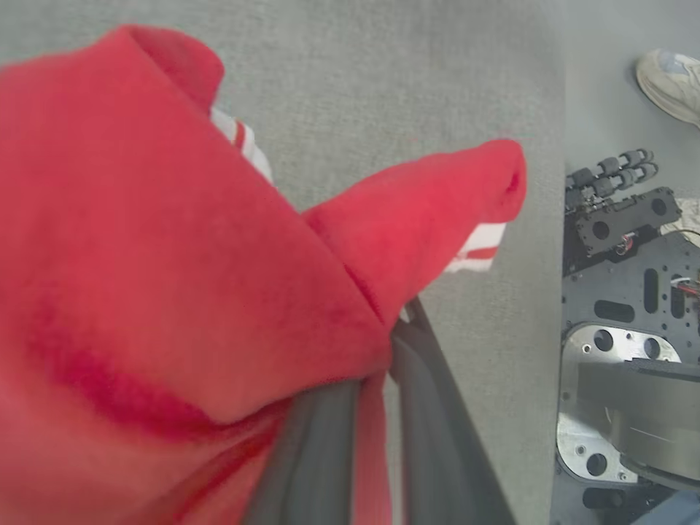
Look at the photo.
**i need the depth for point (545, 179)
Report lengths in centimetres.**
22.4 centimetres.

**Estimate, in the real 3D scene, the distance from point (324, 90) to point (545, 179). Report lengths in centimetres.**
15.4 centimetres.

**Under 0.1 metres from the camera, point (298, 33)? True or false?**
False.

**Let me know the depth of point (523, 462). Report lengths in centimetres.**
19.5 centimetres.

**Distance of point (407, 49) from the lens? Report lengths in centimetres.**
21.8 centimetres.

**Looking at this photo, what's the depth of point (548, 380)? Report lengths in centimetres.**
20.5 centimetres.

